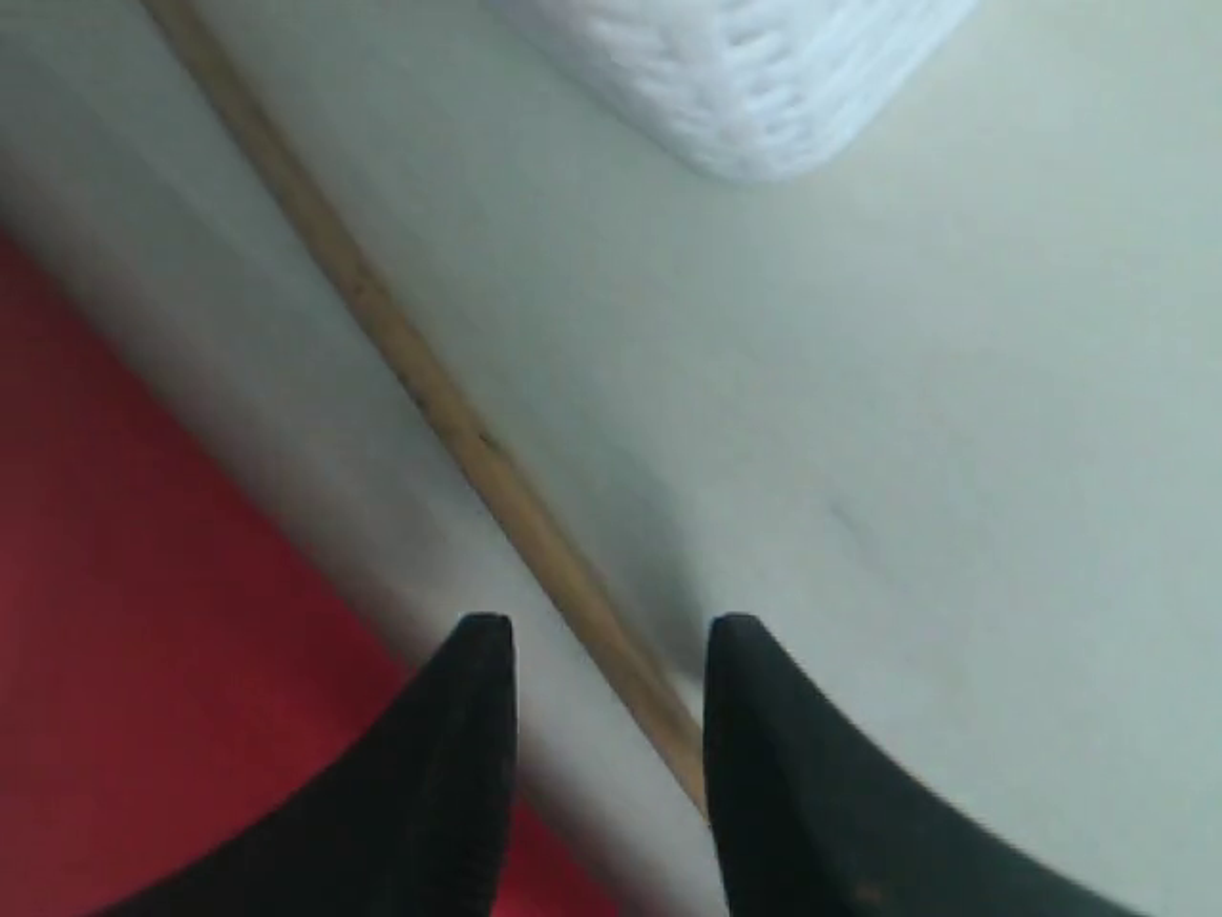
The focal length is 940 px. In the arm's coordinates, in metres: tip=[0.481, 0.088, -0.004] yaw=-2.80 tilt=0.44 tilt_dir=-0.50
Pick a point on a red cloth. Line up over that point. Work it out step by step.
Red cloth: pixel (113, 650)
Where the gripper would land: (652, 652)
Offset right in the image: about -0.086 m
Offset up in the image: about -0.004 m
Image right, in the arm's axes = (cos(yaw), sin(yaw)) = (cos(-2.80), sin(-2.80)) = (-0.942, -0.335)
Image up, in the arm's axes = (-sin(yaw), cos(yaw)) = (0.335, -0.942)
Move = offset right * image right + offset up * image up = -0.086 * (-0.942, -0.335) + (-0.004) * (0.335, -0.942) = (0.080, 0.033) m
Target = tip + move = (0.481, 0.088) + (0.080, 0.033) = (0.561, 0.121) m
Length of the move = sqrt(0.080^2 + 0.033^2) = 0.087 m
Lined up already (within 0.02 m)? 0.087 >= 0.02, so no
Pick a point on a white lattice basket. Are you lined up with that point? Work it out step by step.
White lattice basket: pixel (762, 77)
Where the gripper would land: (652, 652)
Offset right in the image: about 0.017 m
Offset up in the image: about 0.074 m
Image right, in the arm's axes = (cos(yaw), sin(yaw)) = (cos(-2.80), sin(-2.80)) = (-0.942, -0.335)
Image up, in the arm's axes = (-sin(yaw), cos(yaw)) = (0.335, -0.942)
Move = offset right * image right + offset up * image up = 0.017 * (-0.942, -0.335) + 0.074 * (0.335, -0.942) = (0.009, -0.075) m
Target = tip + move = (0.481, 0.088) + (0.009, -0.075) = (0.490, 0.013) m
Length of the move = sqrt(0.009^2 + (-0.075)^2) = 0.076 m
Lined up (within 0.02 m)? 0.076 >= 0.02, so no
